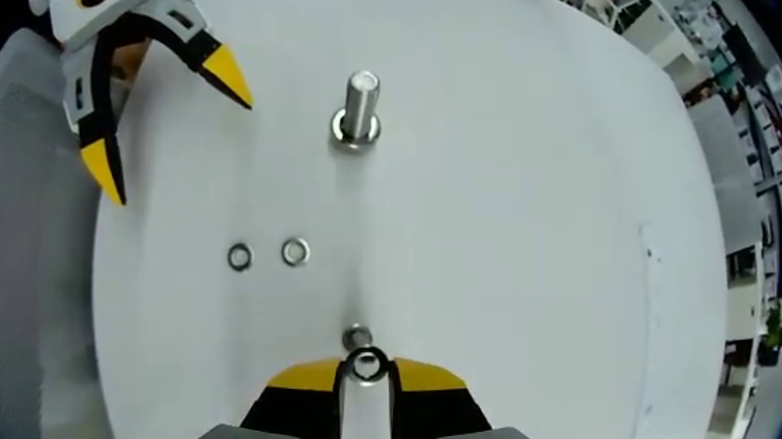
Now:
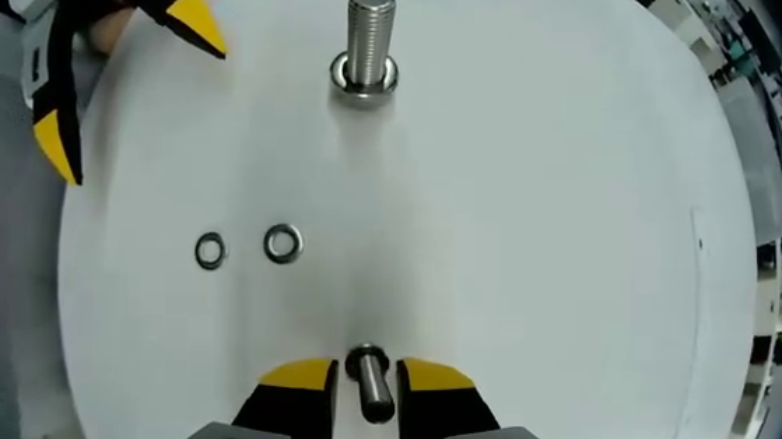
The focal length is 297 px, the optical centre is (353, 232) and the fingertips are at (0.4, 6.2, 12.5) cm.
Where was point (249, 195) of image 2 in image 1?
[269, 215]
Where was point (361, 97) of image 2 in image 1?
[352, 147]
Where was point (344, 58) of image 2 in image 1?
[342, 112]
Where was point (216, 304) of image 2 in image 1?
[238, 302]
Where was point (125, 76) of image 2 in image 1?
[152, 104]
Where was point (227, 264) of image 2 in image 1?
[253, 267]
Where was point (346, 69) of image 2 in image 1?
[342, 123]
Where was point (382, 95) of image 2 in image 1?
[368, 145]
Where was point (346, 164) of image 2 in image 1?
[340, 195]
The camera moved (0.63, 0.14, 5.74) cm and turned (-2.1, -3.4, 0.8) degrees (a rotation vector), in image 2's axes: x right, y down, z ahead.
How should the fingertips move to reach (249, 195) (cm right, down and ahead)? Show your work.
Match in image 1: (269, 215)
Lens distortion: small
Without the rotation = (269, 215) rotated by (2.1, 3.4, -0.8) degrees = (287, 205)
Shift in x = 287 - 249 = 38 px
Pixels from centre = 287 - 353 = -66 px
Depth = (focal length * move right - pixels from centre * move ahead) / shift = (297 * 0.63 - (-66) * 5.74) / 38 = (187.11 - (-378.84)) / 38 = 565.95 / 38 = 14.9 cm
Right of the camera ≈ -5.5 cm
Down from the camera ≈ -2.0 cm
Offset = (right, down, depth) - fingertips = (-5.5, -2.0, 14.9) - (0.4, 6.2, 12.5) = (-5.9, -8.2, 2.4) cm
Between the fingers? no
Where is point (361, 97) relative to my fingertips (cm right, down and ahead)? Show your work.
Match in image 1: (352, 147)
Lens distortion: too large to triangulate
Depth by eye ≈ 13.6 cm
Right of the camera ≈ 0.4 cm
Down from the camera ≈ -6.7 cm
Offset = (right, down, depth) - fingertips = (0.4, -6.7, 13.6) - (0.4, 6.2, 12.5) = (0.0, -12.9, 1.1) cm
Between the fingers? no
